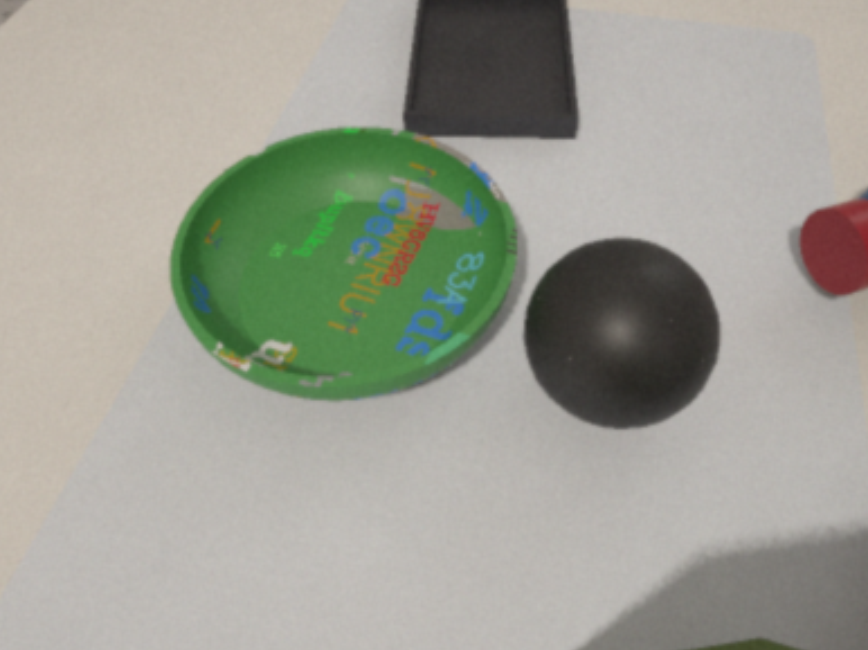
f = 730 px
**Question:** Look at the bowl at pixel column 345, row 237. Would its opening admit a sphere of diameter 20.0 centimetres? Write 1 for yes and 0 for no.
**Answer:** 0

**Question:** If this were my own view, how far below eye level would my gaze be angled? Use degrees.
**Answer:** 54 deg

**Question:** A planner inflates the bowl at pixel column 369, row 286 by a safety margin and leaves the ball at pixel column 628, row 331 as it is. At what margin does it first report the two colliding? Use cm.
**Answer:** 0.8 centimetres

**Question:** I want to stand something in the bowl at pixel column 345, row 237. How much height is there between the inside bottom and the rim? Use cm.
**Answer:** 2.3 centimetres

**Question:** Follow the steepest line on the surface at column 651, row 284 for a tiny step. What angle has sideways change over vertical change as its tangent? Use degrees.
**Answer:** 80 deg

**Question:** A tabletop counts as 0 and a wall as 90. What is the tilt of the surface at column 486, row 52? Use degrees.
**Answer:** 0 deg

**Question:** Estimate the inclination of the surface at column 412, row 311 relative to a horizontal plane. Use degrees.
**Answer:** 0 deg

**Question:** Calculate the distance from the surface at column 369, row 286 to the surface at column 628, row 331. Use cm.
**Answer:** 10.0 centimetres

